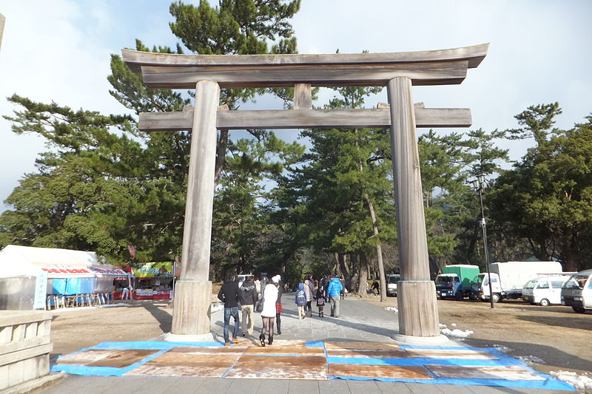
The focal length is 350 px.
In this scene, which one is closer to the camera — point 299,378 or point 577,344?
point 299,378

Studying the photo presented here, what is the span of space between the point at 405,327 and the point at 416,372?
261 centimetres

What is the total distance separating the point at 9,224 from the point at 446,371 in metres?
35.1

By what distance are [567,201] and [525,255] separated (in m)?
20.1

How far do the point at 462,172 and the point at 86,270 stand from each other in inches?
1570

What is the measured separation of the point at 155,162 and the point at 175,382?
38.4ft

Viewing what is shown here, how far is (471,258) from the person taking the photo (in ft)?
135

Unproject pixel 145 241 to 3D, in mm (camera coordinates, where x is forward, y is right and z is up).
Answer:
(16125, -7018, -2069)

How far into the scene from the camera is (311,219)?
1183 inches

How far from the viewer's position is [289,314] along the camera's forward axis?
46.7 feet

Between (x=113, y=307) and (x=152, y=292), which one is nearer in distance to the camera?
(x=113, y=307)

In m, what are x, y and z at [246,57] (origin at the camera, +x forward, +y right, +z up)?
(9.44, -1.36, 3.81)

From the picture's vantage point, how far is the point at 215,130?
9414 millimetres

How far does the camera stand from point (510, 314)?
628 inches

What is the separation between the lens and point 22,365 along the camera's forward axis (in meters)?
4.92

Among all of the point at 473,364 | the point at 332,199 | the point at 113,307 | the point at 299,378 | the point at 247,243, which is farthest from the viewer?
the point at 247,243

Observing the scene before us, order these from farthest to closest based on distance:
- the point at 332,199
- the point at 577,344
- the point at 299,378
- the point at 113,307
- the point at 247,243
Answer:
1. the point at 247,243
2. the point at 332,199
3. the point at 113,307
4. the point at 577,344
5. the point at 299,378

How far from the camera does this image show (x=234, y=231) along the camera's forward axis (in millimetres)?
33062

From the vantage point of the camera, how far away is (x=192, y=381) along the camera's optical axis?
5.24 m

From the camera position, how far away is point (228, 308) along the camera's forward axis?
813 centimetres

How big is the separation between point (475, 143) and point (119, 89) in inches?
1534

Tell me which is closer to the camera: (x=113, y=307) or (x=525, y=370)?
(x=525, y=370)

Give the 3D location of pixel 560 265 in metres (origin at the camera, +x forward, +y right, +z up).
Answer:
(25.56, 19.55, -5.08)
